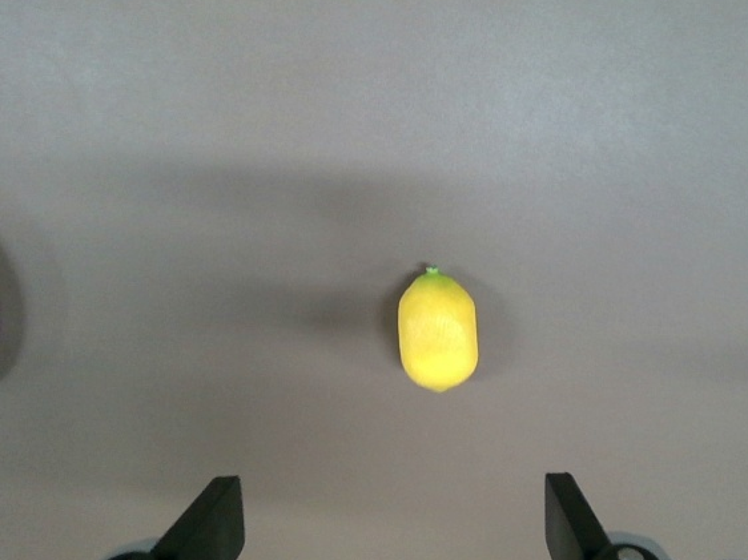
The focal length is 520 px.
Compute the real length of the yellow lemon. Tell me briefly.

Looks like 8.8 centimetres.

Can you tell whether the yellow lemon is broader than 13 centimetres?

No.

